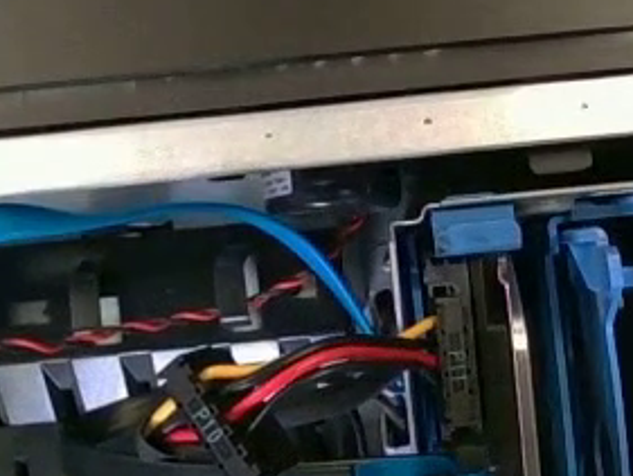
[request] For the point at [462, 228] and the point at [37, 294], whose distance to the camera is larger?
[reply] The point at [37, 294].
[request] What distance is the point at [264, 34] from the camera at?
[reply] 16.1 cm.
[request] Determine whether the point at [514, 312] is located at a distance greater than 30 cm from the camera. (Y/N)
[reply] N.
